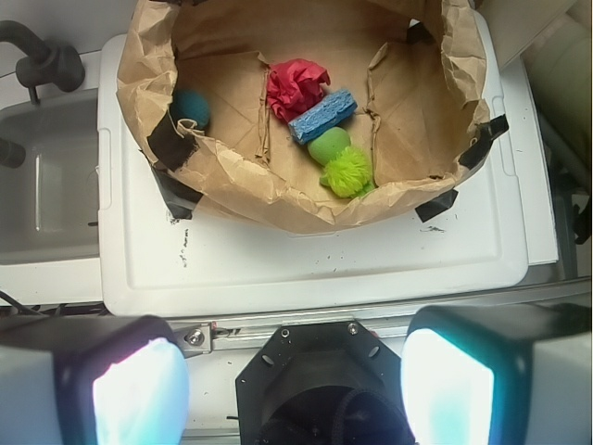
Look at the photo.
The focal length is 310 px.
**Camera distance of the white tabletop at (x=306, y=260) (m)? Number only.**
0.287

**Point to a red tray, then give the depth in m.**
no red tray visible

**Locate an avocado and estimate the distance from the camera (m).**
not visible

